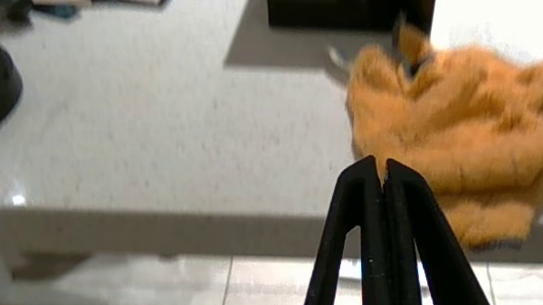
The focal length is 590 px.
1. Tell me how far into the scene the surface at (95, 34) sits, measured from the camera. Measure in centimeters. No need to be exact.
46 centimeters
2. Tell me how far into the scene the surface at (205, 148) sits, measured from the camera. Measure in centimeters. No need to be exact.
35 centimeters
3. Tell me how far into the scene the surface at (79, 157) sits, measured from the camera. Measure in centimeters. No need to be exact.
34 centimeters
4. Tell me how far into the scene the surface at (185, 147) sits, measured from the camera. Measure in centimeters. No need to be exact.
35 centimeters
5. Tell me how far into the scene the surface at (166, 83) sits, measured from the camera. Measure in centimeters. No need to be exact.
41 centimeters
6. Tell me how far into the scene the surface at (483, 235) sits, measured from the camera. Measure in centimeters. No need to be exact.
27 centimeters
